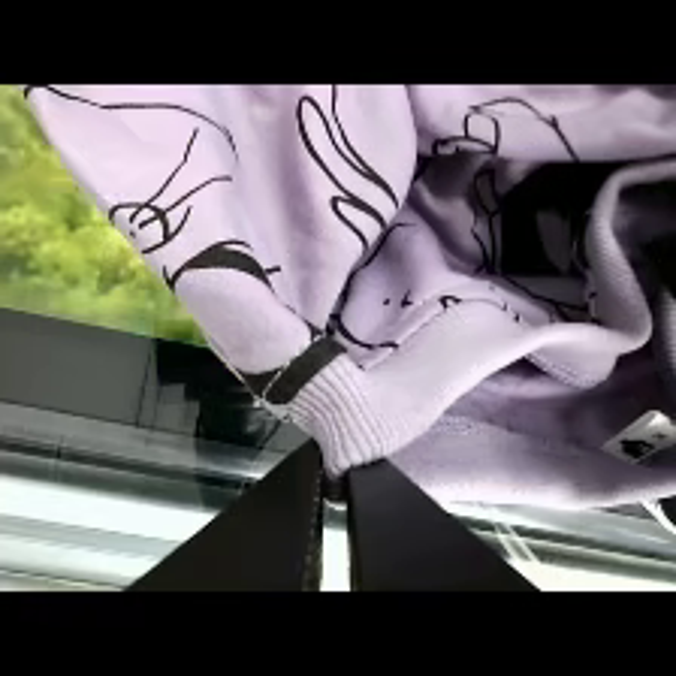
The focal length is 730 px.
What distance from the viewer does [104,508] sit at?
0.890 ft

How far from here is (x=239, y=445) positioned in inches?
10.77

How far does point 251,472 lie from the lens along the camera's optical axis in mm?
275

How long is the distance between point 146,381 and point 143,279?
1.49 inches

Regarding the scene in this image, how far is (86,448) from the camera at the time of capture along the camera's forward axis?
268 millimetres

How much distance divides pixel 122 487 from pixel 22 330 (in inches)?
2.68

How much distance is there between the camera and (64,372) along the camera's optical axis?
26.3cm

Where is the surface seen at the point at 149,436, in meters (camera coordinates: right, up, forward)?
(-0.062, -0.032, 0.270)

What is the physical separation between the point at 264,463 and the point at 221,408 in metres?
0.026

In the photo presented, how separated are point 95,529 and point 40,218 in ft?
0.379

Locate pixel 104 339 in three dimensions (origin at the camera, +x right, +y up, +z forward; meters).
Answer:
(-0.076, 0.004, 0.263)

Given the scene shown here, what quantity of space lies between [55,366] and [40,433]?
0.025 m

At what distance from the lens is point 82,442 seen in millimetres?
267

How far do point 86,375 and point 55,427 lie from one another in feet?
0.073

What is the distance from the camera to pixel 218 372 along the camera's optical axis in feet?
0.881

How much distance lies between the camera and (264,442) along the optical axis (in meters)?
0.274

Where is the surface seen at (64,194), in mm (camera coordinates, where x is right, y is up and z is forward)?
(-87, 54, 251)

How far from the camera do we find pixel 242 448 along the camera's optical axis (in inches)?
10.78
